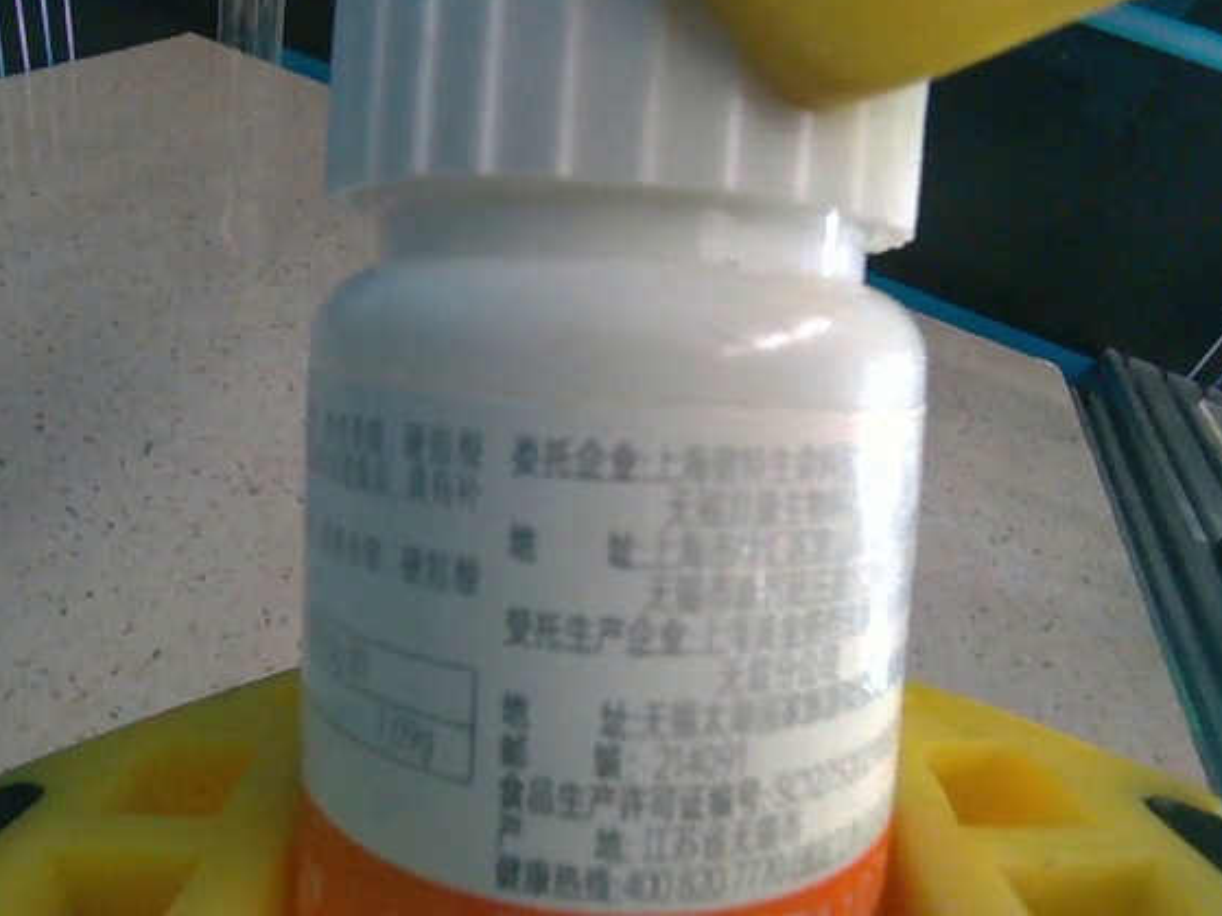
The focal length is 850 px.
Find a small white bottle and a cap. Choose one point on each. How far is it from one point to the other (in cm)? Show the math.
Small white bottle: at (619, 390), depth: about 4.7 cm
Cap: at (521, 40), depth: about 4.7 cm
Offset in the image plane: about 2.0 cm
Depth offset = 4.7 - 4.7 = 0.0 cm
Distance = sqrt(offset in the image plane^2 + depth offset^2) = sqrt(2.0^2 + 0.0^2) = 2.0 cm
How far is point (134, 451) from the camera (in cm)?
31.4
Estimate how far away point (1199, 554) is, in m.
0.449
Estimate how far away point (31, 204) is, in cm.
42.4
